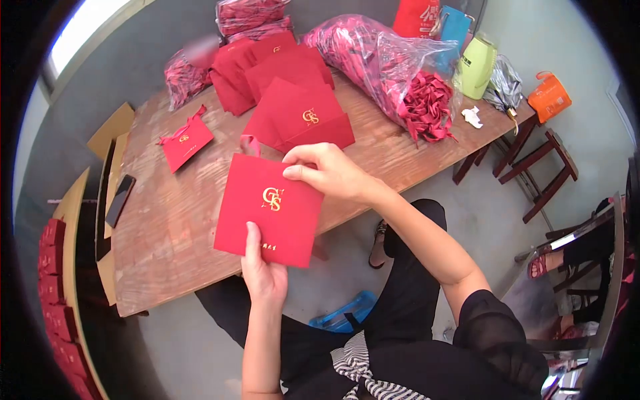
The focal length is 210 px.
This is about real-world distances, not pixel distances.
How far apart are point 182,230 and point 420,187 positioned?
3.448ft

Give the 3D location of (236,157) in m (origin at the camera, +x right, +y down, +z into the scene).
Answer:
(-0.131, -0.065, 0.265)

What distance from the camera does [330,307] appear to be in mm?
767

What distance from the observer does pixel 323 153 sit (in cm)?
24.7

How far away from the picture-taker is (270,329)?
25.1cm

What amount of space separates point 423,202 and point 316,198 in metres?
0.293

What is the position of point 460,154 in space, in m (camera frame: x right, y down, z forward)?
(0.328, -0.122, 0.428)

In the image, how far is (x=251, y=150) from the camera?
0.902 ft

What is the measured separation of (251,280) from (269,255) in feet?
0.148

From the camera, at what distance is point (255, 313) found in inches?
9.66

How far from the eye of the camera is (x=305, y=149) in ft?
0.846

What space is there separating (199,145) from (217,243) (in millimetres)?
300

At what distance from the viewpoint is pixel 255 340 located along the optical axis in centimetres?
24.2

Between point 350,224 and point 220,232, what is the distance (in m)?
0.634

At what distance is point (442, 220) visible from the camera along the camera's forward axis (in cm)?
44.7

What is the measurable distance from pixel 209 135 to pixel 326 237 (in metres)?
0.592

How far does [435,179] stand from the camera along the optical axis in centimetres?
102.1

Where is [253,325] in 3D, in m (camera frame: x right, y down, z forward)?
(-0.110, 0.178, 0.246)
